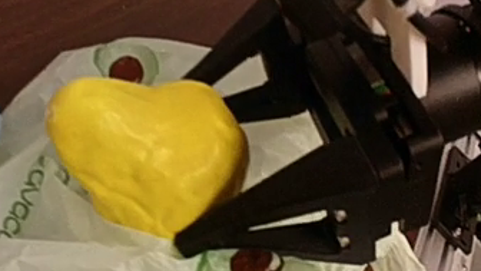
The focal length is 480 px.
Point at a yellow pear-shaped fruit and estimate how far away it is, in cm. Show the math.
Pixel: (146, 152)
Edge pixels: (100, 77), (204, 212)
Size in the image = √((204 - 100)² + (212 - 77)²) = 170 px
True size ≈ 6.1 cm
Distance = focal length × true size / size in the image = 480 × 6.1 / 170 = 17.2 cm
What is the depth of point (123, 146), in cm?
16.1
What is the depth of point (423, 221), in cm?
18.6
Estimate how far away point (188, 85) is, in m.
0.19
